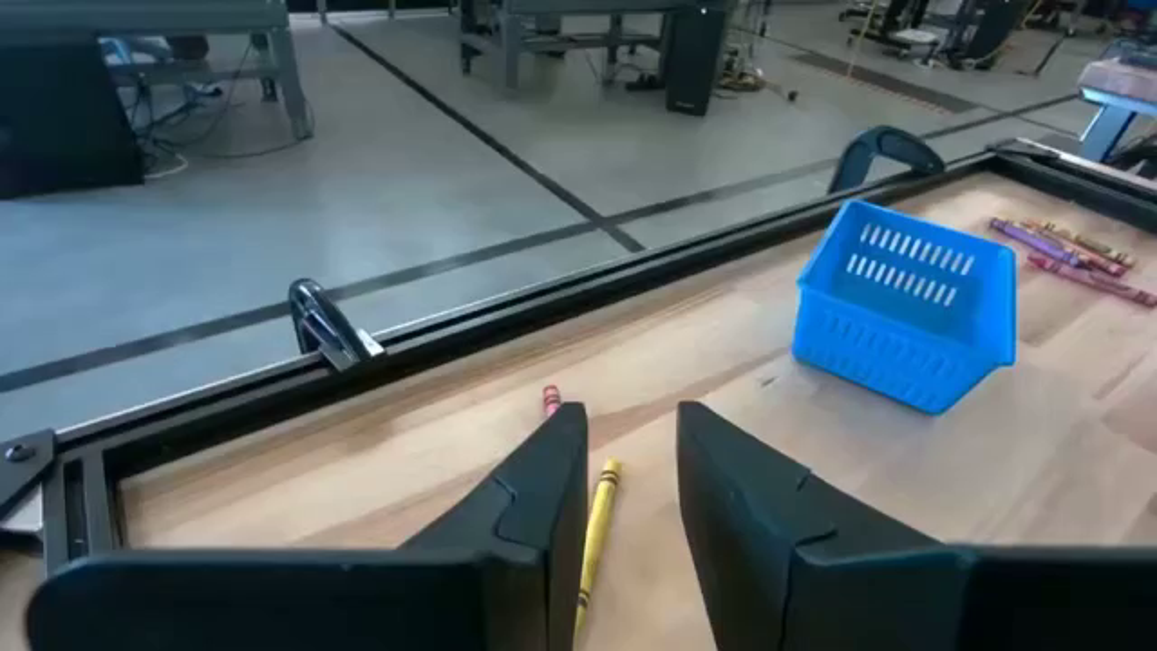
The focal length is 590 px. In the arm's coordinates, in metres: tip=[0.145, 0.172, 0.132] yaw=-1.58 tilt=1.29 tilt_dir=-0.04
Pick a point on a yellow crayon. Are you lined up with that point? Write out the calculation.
Yellow crayon: at (608, 480)
Going straight down, the gripper lands: below the image
Error right in the image ≈ 0.013 m
Error up in the image ≈ 0.105 m
Image right, in the arm's axes = (cos(yaw), sin(yaw)) = (cos(-1.58), sin(-1.58)) = (-0.009, -1.000)
Image up, in the arm's axes = (-sin(yaw), cos(yaw)) = (1.000, -0.009)
Move = error right × image right + error up × image up = 0.013 × (-0.009, -1.000) + 0.105 × (1.000, -0.009) = (0.105, -0.014) m
New position = tip + move = (0.145, 0.172) + (0.105, -0.014) = (0.250, 0.158) m
Length of the move = √(0.105² + (-0.014)²) = 0.106 m
Lined up (within 0.02 m)? 0.106 ≥ 0.02, so no
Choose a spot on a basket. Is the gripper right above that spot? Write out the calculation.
Basket: at (922, 337)
Going straight down, the gripper lands: below the image
Error right in the image ≈ 0.178 m
Error up in the image ≈ 0.171 m
Image right, in the arm's axes = (cos(yaw), sin(yaw)) = (cos(-1.58), sin(-1.58)) = (-0.009, -1.000)
Image up, in the arm's axes = (-sin(yaw), cos(yaw)) = (1.000, -0.009)
Move = error right × image right + error up × image up = 0.178 × (-0.009, -1.000) + 0.171 × (1.000, -0.009) = (0.169, -0.180) m
New position = tip + move = (0.145, 0.172) + (0.169, -0.180) = (0.314, -0.008) m
Length of the move = √(0.169² + (-0.180)²) = 0.247 m
Lined up (within 0.02 m)? 0.247 ≥ 0.02, so no
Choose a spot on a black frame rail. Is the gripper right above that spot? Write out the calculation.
Black frame rail: at (91, 454)
Going straight down, the gripper lands: below the image
Error right in the image ≈ -0.213 m
Error up in the image ≈ 0.094 m
Image right, in the arm's axes = (cos(yaw), sin(yaw)) = (cos(-1.58), sin(-1.58)) = (-0.009, -1.000)
Image up, in the arm's axes = (-sin(yaw), cos(yaw)) = (1.000, -0.009)
Move = error right × image right + error up × image up = -0.213 × (-0.009, -1.000) + 0.094 × (1.000, -0.009) = (0.096, 0.212) m
New position = tip + move = (0.145, 0.172) + (0.096, 0.212) = (0.241, 0.384) m
Length of the move = √(0.096² + 0.212²) = 0.233 m
Lined up (within 0.02 m)? 0.233 ≥ 0.02, so no
